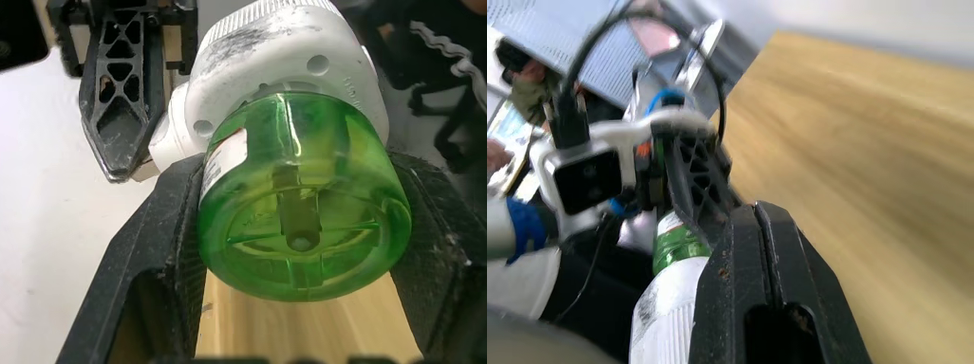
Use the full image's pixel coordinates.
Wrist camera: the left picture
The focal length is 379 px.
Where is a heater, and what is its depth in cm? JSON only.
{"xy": [279, 51], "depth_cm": 8.6}
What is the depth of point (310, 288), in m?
0.079
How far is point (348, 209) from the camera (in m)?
0.067
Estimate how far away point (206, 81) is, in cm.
9.1
